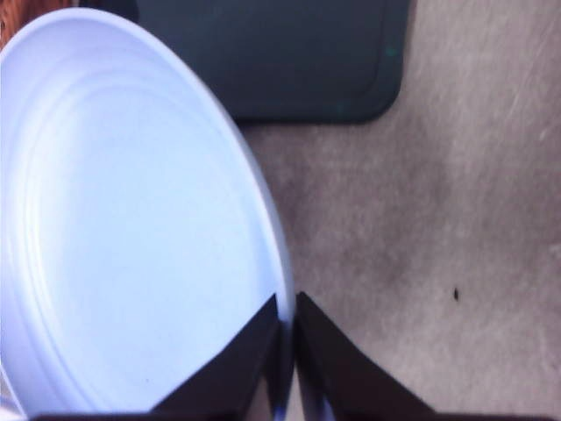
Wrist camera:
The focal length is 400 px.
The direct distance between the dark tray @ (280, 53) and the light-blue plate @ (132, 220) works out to 5.7 inches.
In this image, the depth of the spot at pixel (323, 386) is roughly 2.9 inches.
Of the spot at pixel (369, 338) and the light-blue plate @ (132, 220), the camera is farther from the spot at pixel (369, 338).
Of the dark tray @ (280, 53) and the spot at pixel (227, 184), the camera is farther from the dark tray @ (280, 53).
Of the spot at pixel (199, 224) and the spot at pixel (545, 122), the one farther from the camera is the spot at pixel (545, 122).
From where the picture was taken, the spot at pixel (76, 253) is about 7.7 inches away.
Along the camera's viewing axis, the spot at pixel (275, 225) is 3.9 inches out.
